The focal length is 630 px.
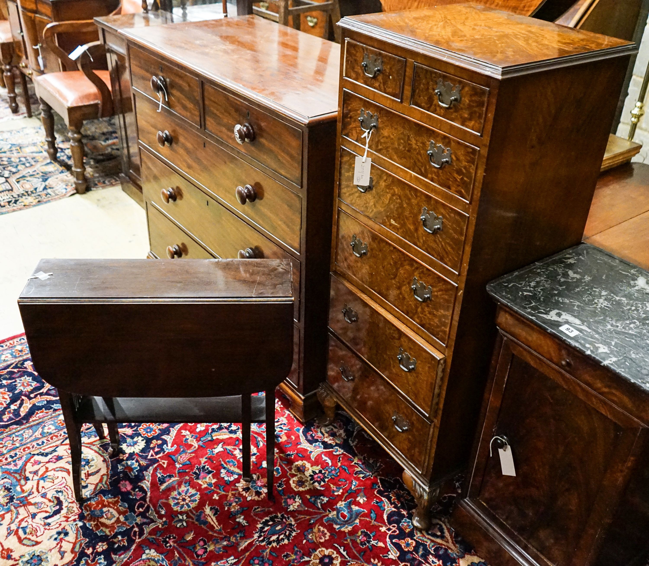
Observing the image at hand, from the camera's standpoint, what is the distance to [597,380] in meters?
1.34

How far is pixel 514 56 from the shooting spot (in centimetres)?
131

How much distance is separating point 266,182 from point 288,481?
972 mm

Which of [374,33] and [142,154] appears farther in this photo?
[142,154]

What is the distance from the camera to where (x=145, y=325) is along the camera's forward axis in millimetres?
1664

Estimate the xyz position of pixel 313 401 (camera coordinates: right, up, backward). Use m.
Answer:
(-0.04, -0.43, -2.29)

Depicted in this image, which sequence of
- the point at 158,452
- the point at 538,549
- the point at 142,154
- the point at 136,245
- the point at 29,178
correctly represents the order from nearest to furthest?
1. the point at 538,549
2. the point at 158,452
3. the point at 142,154
4. the point at 136,245
5. the point at 29,178

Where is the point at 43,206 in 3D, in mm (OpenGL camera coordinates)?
(-1657, 450, -3719)

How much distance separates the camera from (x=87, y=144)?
4504mm

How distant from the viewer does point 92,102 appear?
3520 mm

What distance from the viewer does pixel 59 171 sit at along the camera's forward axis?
4117 mm

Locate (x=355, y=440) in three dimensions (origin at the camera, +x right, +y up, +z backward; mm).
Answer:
(109, -560, -2234)

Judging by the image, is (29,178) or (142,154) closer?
(142,154)

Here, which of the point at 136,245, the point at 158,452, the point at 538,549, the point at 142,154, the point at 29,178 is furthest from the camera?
the point at 29,178

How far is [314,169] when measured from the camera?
1814 millimetres

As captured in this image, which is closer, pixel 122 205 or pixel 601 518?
pixel 601 518

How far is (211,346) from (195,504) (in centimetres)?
60

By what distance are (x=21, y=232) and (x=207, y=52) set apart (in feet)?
5.87

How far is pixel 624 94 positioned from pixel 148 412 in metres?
2.02

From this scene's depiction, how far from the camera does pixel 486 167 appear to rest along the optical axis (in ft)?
4.41

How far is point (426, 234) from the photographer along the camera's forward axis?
61.2 inches

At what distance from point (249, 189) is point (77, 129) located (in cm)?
203

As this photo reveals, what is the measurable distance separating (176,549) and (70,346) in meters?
0.67
